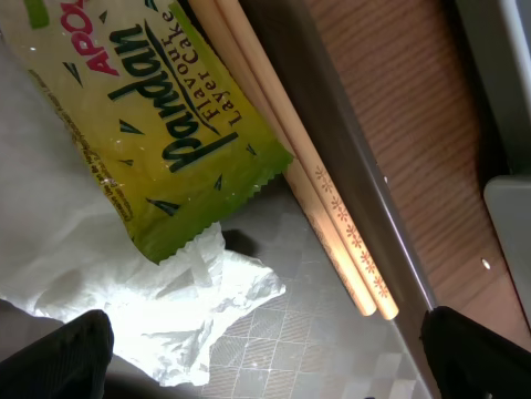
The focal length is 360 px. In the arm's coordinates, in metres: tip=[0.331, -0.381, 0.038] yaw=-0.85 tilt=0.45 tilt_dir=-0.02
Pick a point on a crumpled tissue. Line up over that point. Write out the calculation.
Crumpled tissue: at (167, 310)
Spot straight below the gripper: (240, 290)
Gap right in the image: about -0.025 m
Gap up in the image: about -0.004 m
Image right, in the arm's axes = (cos(yaw), sin(yaw)) = (cos(-0.85), sin(-0.85)) = (0.660, -0.751)
Image up, in the arm's axes = (-sin(yaw), cos(yaw)) = (0.751, 0.660)
Move = gap right * image right + gap up * image up = -0.025 * (0.660, -0.751) + (-0.004) * (0.751, 0.660) = (-0.020, 0.016) m
Goal = tip + move = (0.331, -0.381) + (-0.020, 0.016) = (0.311, -0.365) m
Length of the move = sqrt((-0.020)^2 + 0.016^2) = 0.026 m
Lined up before the move (within 0.02 m)? 0.026 >= 0.02, so no
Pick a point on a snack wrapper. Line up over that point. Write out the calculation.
Snack wrapper: at (144, 122)
Spot straight below the gripper: (240, 290)
Gap right in the image: about -0.030 m
Gap up in the image: about 0.054 m
Image right, in the arm's axes = (cos(yaw), sin(yaw)) = (cos(-0.85), sin(-0.85)) = (0.660, -0.751)
Image up, in the arm's axes = (-sin(yaw), cos(yaw)) = (0.751, 0.660)
Move = gap right * image right + gap up * image up = -0.030 * (0.660, -0.751) + 0.054 * (0.751, 0.660) = (0.021, 0.058) m
Goal = tip + move = (0.331, -0.381) + (0.021, 0.058) = (0.352, -0.323) m
Length of the move = sqrt(0.021^2 + 0.058^2) = 0.062 m
Lined up before the move (within 0.02 m)? 0.062 >= 0.02, so no
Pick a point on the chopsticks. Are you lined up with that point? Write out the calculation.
Chopsticks: at (322, 211)
Spot straight below the gripper: (240, 290)
Gap right in the image: about 0.032 m
Gap up in the image: about 0.025 m
Image right, in the arm's axes = (cos(yaw), sin(yaw)) = (cos(-0.85), sin(-0.85)) = (0.660, -0.751)
Image up, in the arm's axes = (-sin(yaw), cos(yaw)) = (0.751, 0.660)
Move = gap right * image right + gap up * image up = 0.032 * (0.660, -0.751) + 0.025 * (0.751, 0.660) = (0.040, -0.008) m
Goal = tip + move = (0.331, -0.381) + (0.040, -0.008) = (0.371, -0.389) m
Length of the move = sqrt(0.040^2 + (-0.008)^2) = 0.041 m
Lined up (within 0.02 m)? 0.041 >= 0.02, so no
